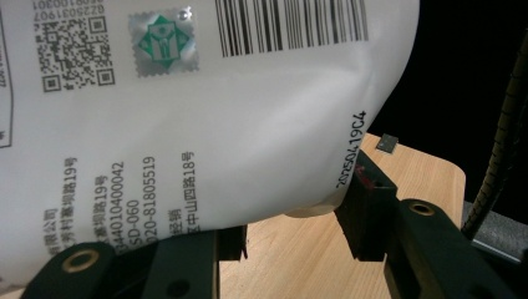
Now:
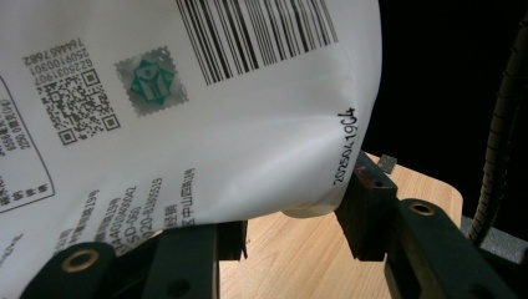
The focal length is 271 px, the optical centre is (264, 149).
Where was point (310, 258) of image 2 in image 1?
[310, 237]
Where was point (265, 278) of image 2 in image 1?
[264, 258]
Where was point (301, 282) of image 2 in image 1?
[301, 261]
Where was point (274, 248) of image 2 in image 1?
[273, 228]
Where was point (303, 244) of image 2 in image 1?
[302, 224]
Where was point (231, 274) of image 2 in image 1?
hidden
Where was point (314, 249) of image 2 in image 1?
[314, 229]
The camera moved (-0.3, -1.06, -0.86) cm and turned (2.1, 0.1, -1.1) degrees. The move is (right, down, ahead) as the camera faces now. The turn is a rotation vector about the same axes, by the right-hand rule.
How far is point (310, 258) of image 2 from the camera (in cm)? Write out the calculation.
Match in image 1: (310, 237)
Lens distortion: small
With the camera's turn undone = (310, 237) rotated by (-2.1, -0.1, 1.1) degrees = (308, 249)
Disparity in y = 249 - 258 = -9 px, too small to triangulate
Depth by eye ≈ 23.3 cm
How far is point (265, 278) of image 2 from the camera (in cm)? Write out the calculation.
Match in image 1: (264, 258)
Lens distortion: small
With the camera's turn undone = (264, 258) rotated by (-2.1, -0.1, 1.1) degrees = (261, 270)
Disparity in y = 270 - 278 = -8 px, too small to triangulate
Depth by eye ≈ 21.3 cm
